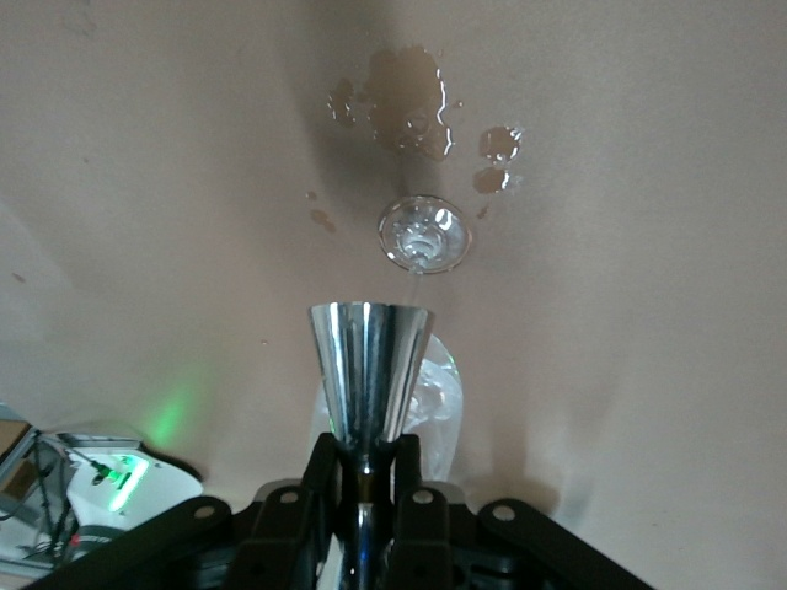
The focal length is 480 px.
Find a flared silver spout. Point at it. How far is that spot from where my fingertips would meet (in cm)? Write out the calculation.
Where the fingertips would meet: at (367, 480), depth ≈ 16.4 cm
Flared silver spout: at (370, 343), depth ≈ 13.9 cm
Ahead = object depth − fingertip depth = 13.9 − 16.4 = -2.5 cm
Right of the fingertips ≈ 0.3 cm
Down from the fingertips ≈ -5.0 cm
Distance = √(ahead² + right² + down²) = √((-2.5)² + 0.3² + (-5.0)²) = 5.6 cm
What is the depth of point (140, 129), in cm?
32.5
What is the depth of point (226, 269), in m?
0.411
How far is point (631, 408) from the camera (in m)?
0.454
